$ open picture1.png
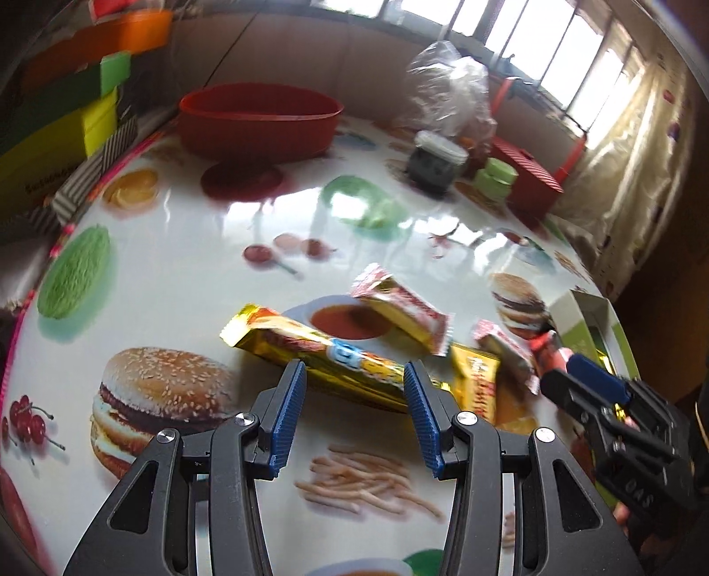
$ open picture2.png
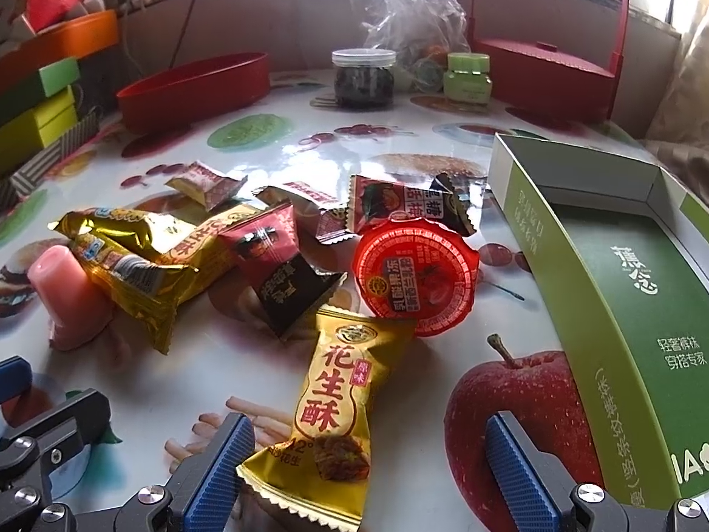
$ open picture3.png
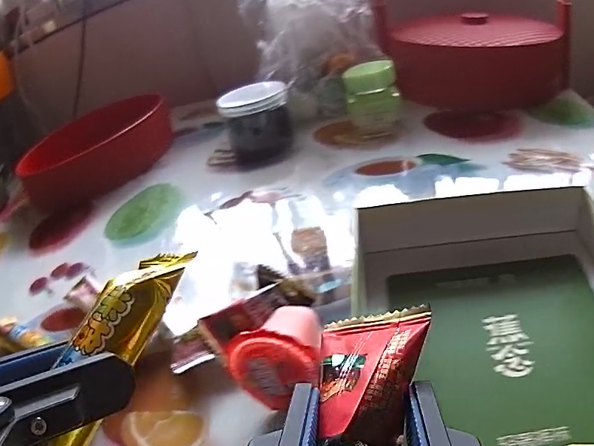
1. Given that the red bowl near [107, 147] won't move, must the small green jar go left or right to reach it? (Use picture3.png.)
left
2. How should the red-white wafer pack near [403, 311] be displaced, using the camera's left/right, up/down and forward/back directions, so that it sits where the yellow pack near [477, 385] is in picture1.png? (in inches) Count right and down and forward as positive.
1.7, 1.8, -0.8
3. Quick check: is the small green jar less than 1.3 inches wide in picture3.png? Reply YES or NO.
NO
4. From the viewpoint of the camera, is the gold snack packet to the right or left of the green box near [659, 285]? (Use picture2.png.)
left
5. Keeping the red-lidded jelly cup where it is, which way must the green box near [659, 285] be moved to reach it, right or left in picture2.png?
left
